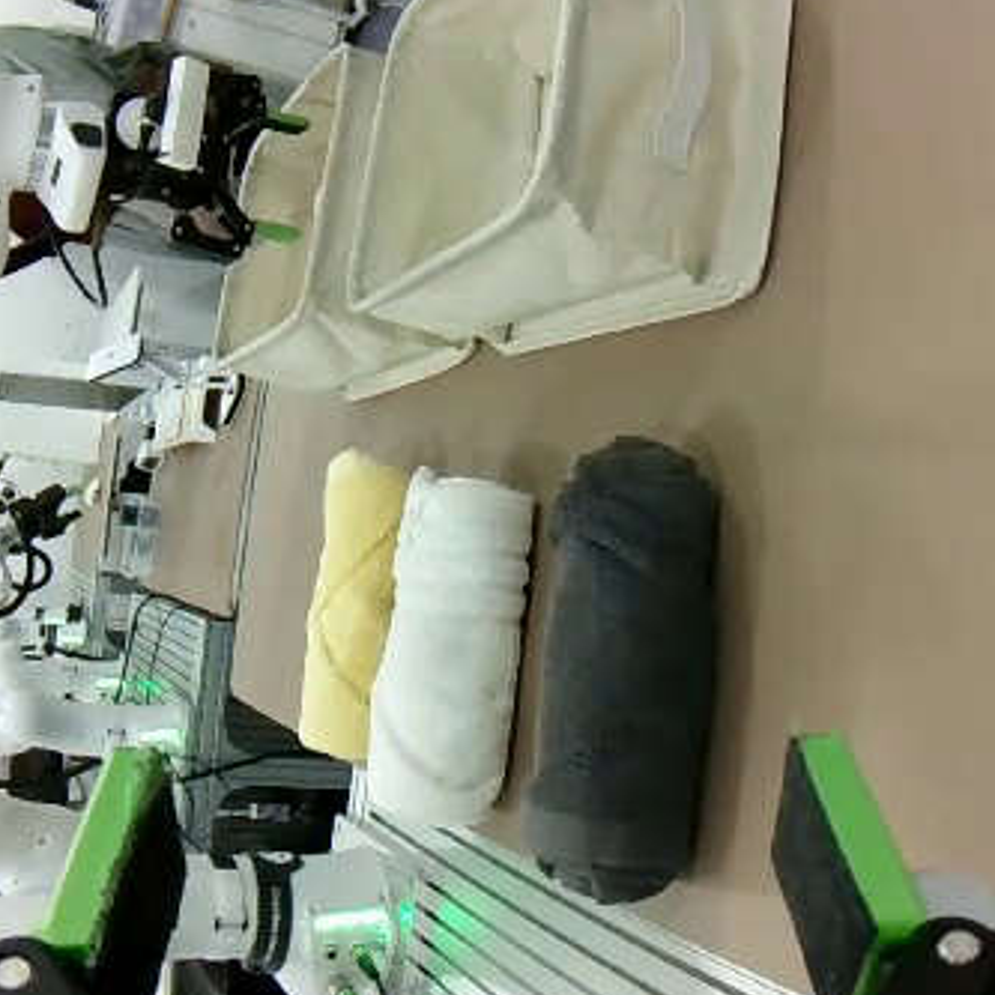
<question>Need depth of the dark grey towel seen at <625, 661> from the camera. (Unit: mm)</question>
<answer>Along the camera's viewing axis, the dark grey towel seen at <625, 661> is 467 mm out.</answer>
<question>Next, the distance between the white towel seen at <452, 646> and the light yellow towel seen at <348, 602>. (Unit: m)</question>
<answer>The estimated distance from the light yellow towel seen at <348, 602> to the white towel seen at <452, 646> is 0.170 m.</answer>
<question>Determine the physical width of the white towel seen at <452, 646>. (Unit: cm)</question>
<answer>The white towel seen at <452, 646> has a width of 7.8 cm.</answer>
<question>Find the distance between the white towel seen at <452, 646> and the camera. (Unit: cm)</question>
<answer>The white towel seen at <452, 646> is at a depth of 62.6 cm.</answer>
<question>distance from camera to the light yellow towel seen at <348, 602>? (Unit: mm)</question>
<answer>The range from the camera to the light yellow towel seen at <348, 602> is 774 mm.</answer>
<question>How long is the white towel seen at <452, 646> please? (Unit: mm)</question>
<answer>The span of the white towel seen at <452, 646> along its longest direction is 207 mm.</answer>
